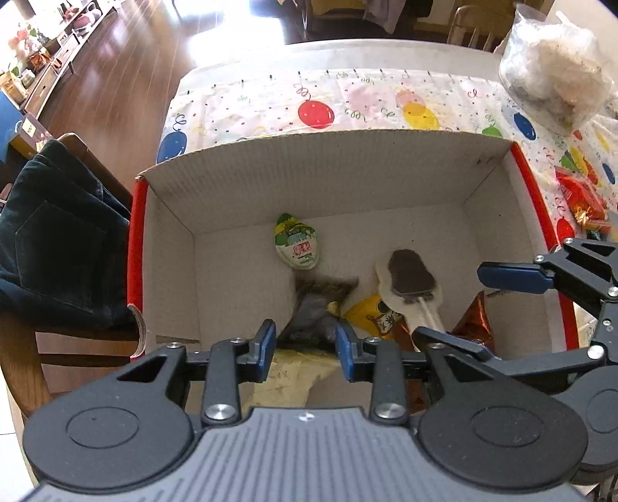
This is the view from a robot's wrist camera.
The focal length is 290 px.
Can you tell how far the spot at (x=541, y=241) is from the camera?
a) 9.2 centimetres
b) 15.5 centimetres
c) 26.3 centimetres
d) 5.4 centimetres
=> b)
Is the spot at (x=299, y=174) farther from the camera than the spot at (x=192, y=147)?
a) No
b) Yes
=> a)
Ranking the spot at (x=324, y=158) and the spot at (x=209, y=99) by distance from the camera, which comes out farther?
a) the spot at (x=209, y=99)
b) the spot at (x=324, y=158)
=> a)
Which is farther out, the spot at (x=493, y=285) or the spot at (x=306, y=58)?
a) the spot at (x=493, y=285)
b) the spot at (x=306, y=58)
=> b)
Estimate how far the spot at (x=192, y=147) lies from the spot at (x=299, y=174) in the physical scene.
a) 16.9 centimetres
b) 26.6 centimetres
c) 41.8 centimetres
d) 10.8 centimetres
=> a)
